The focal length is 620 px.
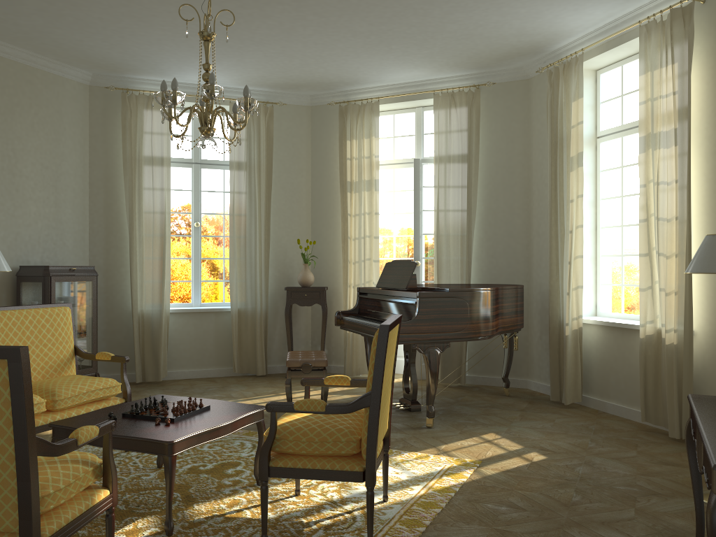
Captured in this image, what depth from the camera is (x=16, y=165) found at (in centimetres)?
640

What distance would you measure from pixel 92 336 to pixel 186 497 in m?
3.53

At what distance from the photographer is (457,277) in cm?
719

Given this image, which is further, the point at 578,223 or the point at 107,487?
the point at 578,223

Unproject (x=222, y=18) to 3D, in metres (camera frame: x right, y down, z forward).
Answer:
(-1.22, -2.25, 5.57)

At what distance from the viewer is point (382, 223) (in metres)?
8.08

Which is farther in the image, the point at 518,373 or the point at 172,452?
the point at 518,373

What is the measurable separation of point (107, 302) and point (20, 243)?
1.22 meters

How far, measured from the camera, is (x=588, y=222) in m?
6.37

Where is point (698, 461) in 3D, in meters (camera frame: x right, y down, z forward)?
(1.31, 0.74, 2.39)

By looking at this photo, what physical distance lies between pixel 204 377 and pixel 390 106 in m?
4.11

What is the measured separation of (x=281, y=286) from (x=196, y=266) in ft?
3.62

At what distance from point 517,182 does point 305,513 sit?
4795 millimetres

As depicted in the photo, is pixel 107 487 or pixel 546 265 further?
pixel 546 265

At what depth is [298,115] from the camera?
26.6 ft

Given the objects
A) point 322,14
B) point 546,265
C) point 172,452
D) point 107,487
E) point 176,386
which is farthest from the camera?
point 176,386

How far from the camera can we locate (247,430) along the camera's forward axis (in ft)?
16.9

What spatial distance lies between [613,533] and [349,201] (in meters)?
5.26

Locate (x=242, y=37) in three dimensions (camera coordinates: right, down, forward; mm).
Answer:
(-1125, -2247, 6028)

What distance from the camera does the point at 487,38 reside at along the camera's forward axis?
6047mm

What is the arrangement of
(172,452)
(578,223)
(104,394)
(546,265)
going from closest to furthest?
1. (172,452)
2. (104,394)
3. (578,223)
4. (546,265)

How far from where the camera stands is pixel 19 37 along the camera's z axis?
19.8ft

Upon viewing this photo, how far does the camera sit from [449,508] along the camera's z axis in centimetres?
349
